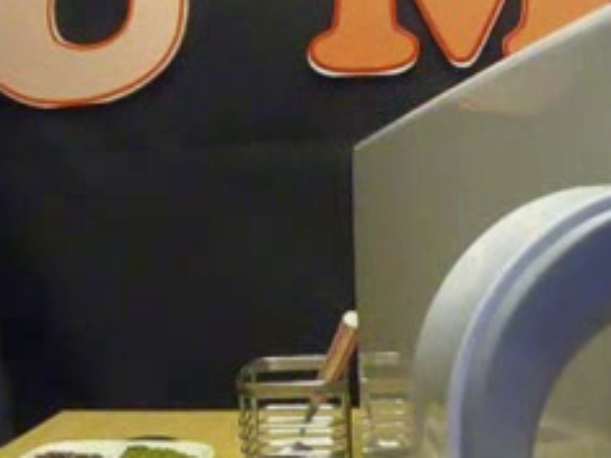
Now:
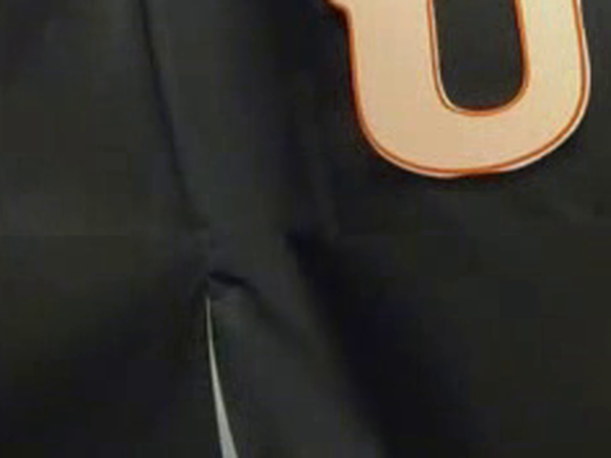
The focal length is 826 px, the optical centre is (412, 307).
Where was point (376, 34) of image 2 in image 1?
out of view
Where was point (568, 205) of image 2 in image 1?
[160, 137]
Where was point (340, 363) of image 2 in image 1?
out of view
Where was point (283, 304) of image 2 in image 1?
out of view
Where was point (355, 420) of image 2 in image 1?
out of view
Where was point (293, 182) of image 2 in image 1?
out of view
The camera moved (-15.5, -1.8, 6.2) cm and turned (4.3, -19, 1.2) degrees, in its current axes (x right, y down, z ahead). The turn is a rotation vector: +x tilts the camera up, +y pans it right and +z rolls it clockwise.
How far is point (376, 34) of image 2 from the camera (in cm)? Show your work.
Match in image 1: out of view, so can't triangulate
Depth ≈ 92.7 cm
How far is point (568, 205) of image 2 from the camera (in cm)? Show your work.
Match in image 1: (160, 137)
Lens distortion: too large to triangulate
Depth ≈ 87.9 cm
